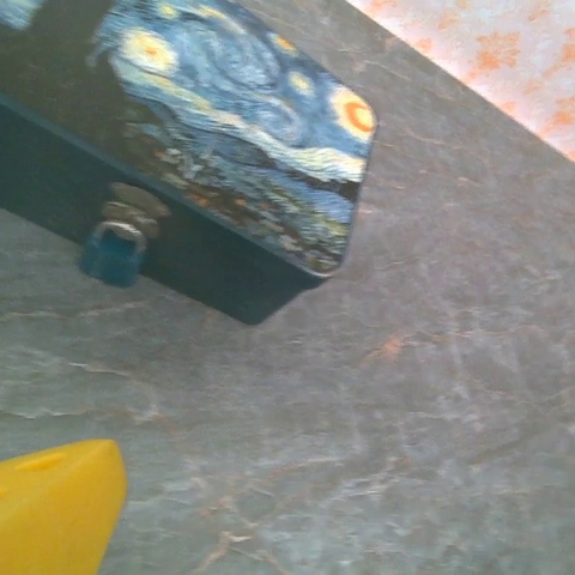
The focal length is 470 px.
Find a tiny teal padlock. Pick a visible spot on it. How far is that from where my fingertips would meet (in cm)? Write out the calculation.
Where the fingertips would meet: at (357, 462), depth ≈ 9.4 cm
Tiny teal padlock: at (115, 246), depth ≈ 20.6 cm
Forward = object depth - fingertip depth = 20.6 - 9.4 = 11.2 cm
Right of the fingertips ≈ -10.5 cm
Down from the fingertips ≈ -5.3 cm
Straight-line distance = sqrt(forward^2 + right^2 + down^2) = sqrt(11.2^2 + (-10.5)^2 + (-5.3)^2) = 16.2 cm
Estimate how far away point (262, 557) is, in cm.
21.9
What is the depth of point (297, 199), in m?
0.214
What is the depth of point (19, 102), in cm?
15.8
